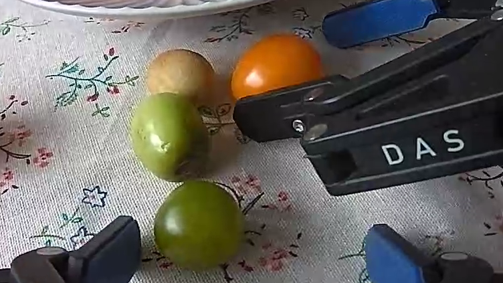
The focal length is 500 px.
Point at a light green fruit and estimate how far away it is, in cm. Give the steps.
Pixel: (168, 135)
Edge pixels: (137, 157), (198, 110)
Size in pixels = √((198 − 137)² + (157 − 110)²) = 77 px
Real size ≈ 2.6 cm
Depth = focal length × real size ÷ size in pixels = 500 × 2.6 ÷ 77 = 16.9 cm
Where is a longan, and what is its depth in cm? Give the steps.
Pixel: (179, 73)
Edge pixels: (148, 65), (219, 85)
Size in pixels = √((219 − 148)² + (85 − 65)²) = 74 px
Real size ≈ 2.9 cm
Depth = focal length × real size ÷ size in pixels = 500 × 2.9 ÷ 74 = 19.6 cm
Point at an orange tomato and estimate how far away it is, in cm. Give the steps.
Pixel: (275, 66)
Edge pixels: (231, 73), (318, 52)
Size in pixels = √((318 − 231)² + (73 − 52)²) = 89 px
Real size ≈ 3.5 cm
Depth = focal length × real size ÷ size in pixels = 500 × 3.5 ÷ 89 = 19.7 cm
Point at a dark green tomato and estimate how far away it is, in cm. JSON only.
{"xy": [198, 225], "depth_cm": 14.1}
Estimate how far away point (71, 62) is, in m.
0.22
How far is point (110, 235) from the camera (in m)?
0.13
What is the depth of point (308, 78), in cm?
18.8
